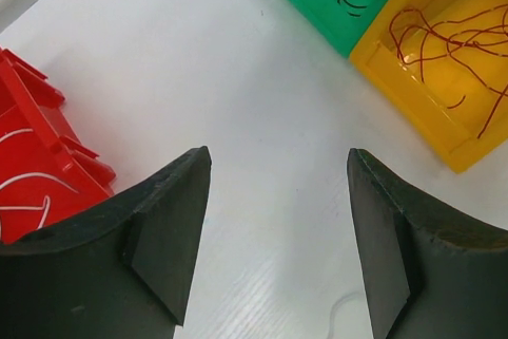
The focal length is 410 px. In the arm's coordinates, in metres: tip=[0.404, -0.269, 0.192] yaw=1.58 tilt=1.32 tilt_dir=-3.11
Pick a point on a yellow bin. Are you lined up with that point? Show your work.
Yellow bin: at (474, 49)
Going straight down, the gripper lands at: (310, 230)
Gap right in the image ~ 0.142 m
Gap up in the image ~ 0.143 m
Image right, in the arm's axes = (cos(yaw), sin(yaw)) = (cos(1.58), sin(1.58)) = (-0.009, 1.000)
Image up, in the arm's axes = (-sin(yaw), cos(yaw)) = (-1.000, -0.009)
Move = gap right * image right + gap up * image up = 0.142 * (-0.009, 1.000) + 0.143 * (-1.000, -0.009) = (-0.144, 0.141) m
Goal = tip + move = (0.404, -0.269) + (-0.144, 0.141) = (0.260, -0.128) m
Distance to move = sqrt((-0.144)**2 + 0.141**2) = 0.202 m
Lined up (within 0.02 m)? 0.202 >= 0.02, so no
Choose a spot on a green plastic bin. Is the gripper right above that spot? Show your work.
Green plastic bin: at (344, 15)
Going straight down, the gripper lands at: (310, 230)
Gap right in the image ~ 0.033 m
Gap up in the image ~ 0.153 m
Image right, in the arm's axes = (cos(yaw), sin(yaw)) = (cos(1.58), sin(1.58)) = (-0.009, 1.000)
Image up, in the arm's axes = (-sin(yaw), cos(yaw)) = (-1.000, -0.009)
Move = gap right * image right + gap up * image up = 0.033 * (-0.009, 1.000) + 0.153 * (-1.000, -0.009) = (-0.153, 0.032) m
Goal = tip + move = (0.404, -0.269) + (-0.153, 0.032) = (0.251, -0.237) m
Distance to move = sqrt((-0.153)**2 + 0.032**2) = 0.156 m
Lined up (within 0.02 m)? 0.156 >= 0.02, so no
